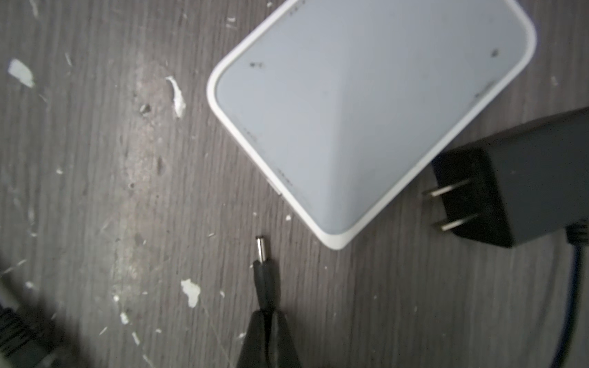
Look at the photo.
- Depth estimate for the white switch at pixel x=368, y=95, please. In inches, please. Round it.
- 3in.
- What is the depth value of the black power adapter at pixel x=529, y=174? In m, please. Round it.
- 0.09m.
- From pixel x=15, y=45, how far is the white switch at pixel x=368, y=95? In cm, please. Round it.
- 14cm.
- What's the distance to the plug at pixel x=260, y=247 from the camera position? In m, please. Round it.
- 0.10m.
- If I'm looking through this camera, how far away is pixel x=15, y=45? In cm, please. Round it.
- 8cm.
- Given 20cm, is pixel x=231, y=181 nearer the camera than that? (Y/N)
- Y.
